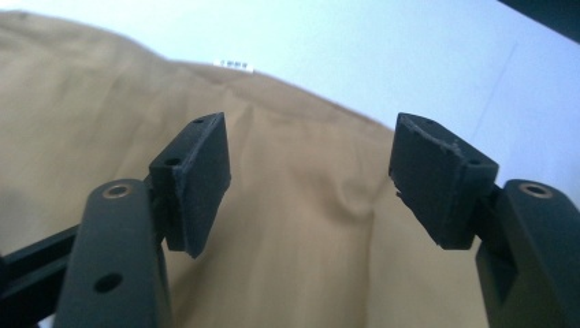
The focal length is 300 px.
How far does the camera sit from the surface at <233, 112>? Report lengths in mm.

About 182 millimeters

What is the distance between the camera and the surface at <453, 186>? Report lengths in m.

About 0.08 meters

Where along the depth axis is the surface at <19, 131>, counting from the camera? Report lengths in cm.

About 16 centimeters

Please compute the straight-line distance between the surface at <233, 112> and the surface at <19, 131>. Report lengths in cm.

About 11 centimeters

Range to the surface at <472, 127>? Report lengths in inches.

About 9 inches

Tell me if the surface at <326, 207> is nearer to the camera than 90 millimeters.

No

